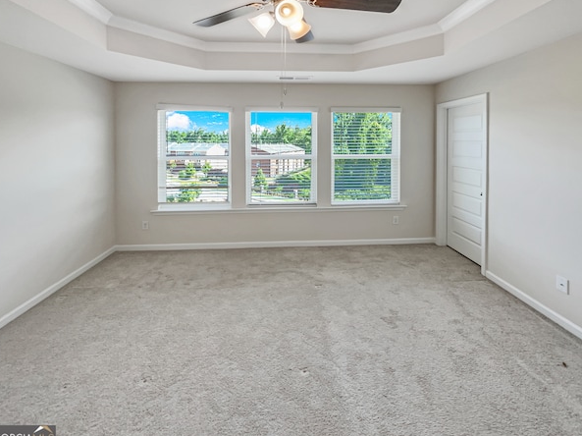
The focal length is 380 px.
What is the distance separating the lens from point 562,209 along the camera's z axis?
3013 mm

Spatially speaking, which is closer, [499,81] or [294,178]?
[499,81]

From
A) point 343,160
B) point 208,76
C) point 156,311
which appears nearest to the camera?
point 156,311

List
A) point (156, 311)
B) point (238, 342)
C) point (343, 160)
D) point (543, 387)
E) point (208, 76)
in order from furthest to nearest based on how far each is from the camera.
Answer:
point (343, 160), point (208, 76), point (156, 311), point (238, 342), point (543, 387)

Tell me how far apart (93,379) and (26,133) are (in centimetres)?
230

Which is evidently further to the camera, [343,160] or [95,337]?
[343,160]

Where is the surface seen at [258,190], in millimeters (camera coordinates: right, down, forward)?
(-467, -393, 5581)

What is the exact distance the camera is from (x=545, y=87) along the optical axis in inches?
125

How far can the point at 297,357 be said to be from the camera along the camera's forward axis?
2598mm

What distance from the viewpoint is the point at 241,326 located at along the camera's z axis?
10.1ft

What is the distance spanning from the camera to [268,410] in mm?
2065

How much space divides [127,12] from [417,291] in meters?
3.69

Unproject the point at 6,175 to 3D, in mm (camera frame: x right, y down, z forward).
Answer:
(-2317, -349, 3177)

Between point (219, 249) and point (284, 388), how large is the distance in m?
3.42

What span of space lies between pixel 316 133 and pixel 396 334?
3.35m

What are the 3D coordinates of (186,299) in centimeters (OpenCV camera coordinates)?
(-99, 77, 369)

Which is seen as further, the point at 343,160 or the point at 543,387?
the point at 343,160

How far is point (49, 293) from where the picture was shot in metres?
3.78

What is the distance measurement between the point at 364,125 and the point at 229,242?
2585 mm

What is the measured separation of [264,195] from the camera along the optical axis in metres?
5.59

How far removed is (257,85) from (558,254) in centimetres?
406

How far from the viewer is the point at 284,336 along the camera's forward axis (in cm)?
291

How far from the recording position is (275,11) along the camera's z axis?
7.45 ft
